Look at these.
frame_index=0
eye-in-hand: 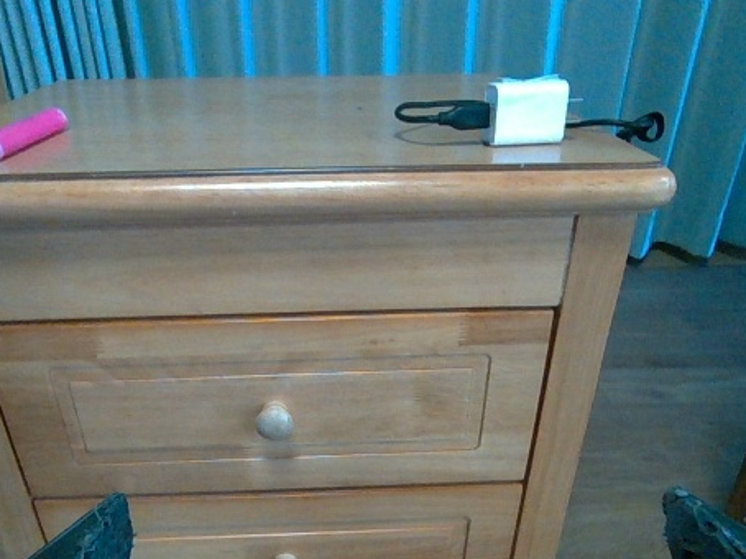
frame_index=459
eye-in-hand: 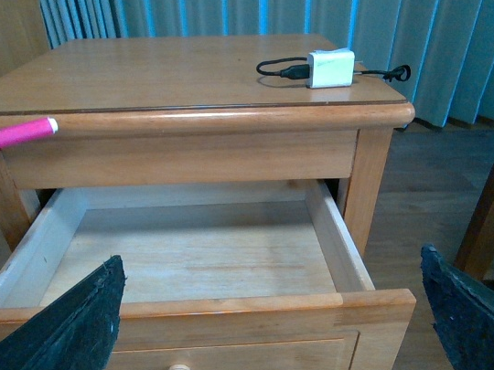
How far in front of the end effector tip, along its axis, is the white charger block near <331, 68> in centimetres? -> Around 33.7 cm
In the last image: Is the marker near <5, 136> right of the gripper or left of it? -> Left
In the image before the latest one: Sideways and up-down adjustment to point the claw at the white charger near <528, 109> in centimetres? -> Right: 11.2 cm, then up: 0.3 cm
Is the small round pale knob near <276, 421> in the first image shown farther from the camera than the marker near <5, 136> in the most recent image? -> Yes
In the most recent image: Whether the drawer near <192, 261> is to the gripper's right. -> No
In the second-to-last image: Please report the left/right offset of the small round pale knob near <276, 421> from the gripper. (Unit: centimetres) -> Left: 4.8 cm
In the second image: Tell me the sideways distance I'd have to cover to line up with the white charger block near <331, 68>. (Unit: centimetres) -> Right: 9.5 cm
